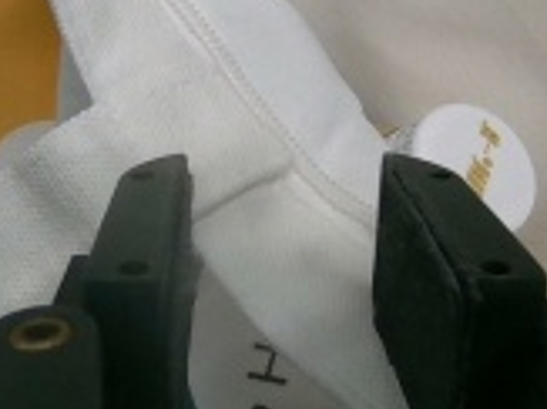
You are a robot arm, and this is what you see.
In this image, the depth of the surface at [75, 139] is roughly 10.7 cm.
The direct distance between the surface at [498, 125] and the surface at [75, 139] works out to 9.2 cm.
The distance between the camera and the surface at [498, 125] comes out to 15.7 cm.
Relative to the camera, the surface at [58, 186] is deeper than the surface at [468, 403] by 2.6 cm.
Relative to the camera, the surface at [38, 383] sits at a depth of 6.2 cm.
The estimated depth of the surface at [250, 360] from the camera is 11.5 cm.
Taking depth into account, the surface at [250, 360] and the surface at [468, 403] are 4.5 cm apart.
